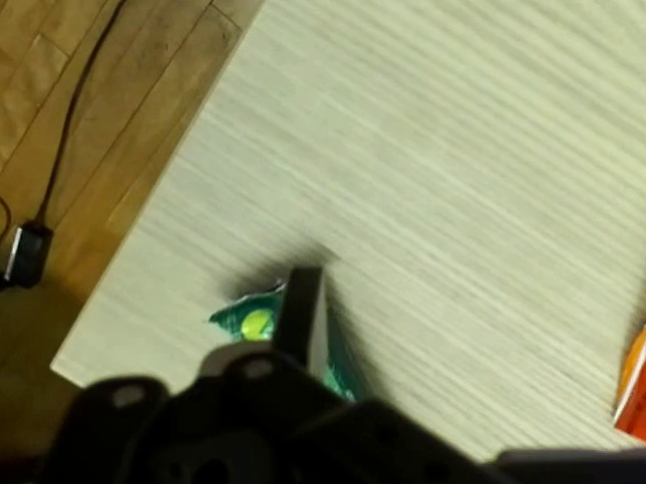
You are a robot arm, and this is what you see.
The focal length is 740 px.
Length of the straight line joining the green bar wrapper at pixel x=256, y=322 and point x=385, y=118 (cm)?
9.7

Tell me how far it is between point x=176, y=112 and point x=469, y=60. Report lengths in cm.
91.4

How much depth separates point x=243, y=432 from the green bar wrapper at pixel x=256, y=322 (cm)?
18.8

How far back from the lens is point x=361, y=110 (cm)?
27.1

